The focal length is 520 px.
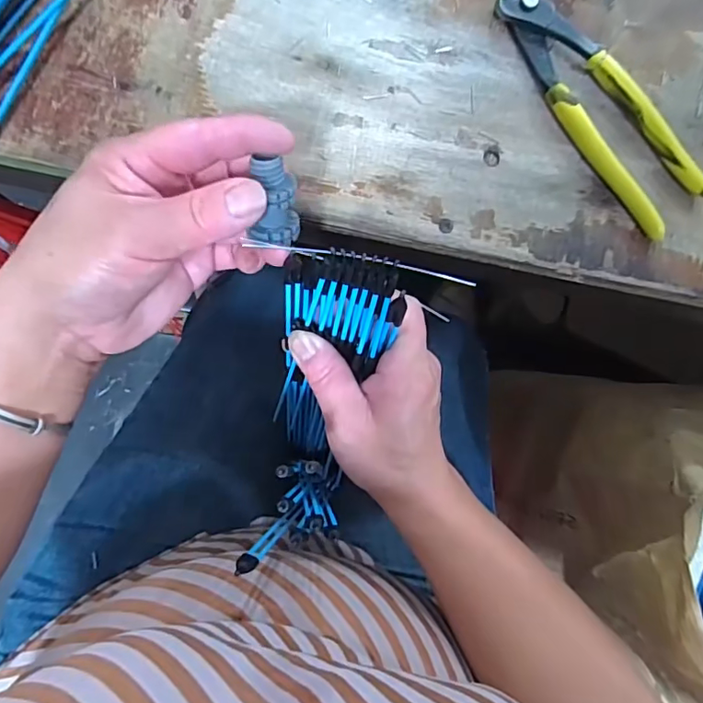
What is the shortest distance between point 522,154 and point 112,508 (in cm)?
35.7

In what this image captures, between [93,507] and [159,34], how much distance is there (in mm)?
312

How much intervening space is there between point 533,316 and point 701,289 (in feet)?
1.829

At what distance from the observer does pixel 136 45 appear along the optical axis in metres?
0.277

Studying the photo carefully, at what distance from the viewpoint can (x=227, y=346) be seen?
417 mm

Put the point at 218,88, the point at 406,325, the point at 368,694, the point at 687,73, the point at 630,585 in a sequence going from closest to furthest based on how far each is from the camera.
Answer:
the point at 368,694, the point at 406,325, the point at 218,88, the point at 687,73, the point at 630,585

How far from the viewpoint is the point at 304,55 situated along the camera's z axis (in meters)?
0.288

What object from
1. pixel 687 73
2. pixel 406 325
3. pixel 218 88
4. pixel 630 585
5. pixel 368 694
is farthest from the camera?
pixel 630 585

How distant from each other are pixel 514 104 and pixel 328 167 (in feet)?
0.387

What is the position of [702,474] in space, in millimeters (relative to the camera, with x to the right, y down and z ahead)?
(252, 88, 369)

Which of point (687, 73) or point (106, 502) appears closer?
point (687, 73)

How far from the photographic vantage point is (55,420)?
0.232 m

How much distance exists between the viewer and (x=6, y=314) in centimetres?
20.3

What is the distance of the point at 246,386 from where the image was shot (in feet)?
1.352

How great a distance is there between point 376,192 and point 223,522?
0.834 ft

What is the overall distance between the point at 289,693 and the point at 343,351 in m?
0.144

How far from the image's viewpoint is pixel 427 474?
0.864 ft

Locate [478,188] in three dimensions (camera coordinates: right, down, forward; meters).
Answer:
(0.073, -0.093, 0.292)

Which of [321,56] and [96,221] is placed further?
[321,56]

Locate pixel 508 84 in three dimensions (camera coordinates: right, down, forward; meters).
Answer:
(0.093, -0.158, 0.301)

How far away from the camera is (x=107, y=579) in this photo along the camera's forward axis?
1.176 feet

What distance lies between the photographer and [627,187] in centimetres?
29.3

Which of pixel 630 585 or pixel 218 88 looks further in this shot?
pixel 630 585
